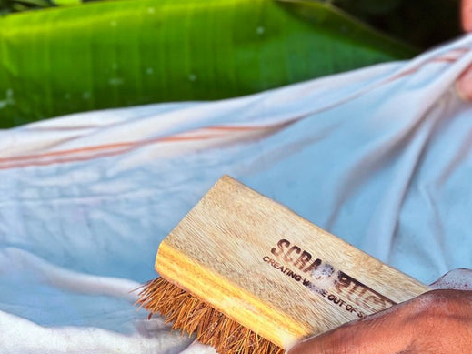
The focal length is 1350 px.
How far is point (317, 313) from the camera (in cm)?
63.5
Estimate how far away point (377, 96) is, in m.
0.817
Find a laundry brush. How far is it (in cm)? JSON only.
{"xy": [264, 282], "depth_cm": 64.2}
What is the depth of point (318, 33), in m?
0.878
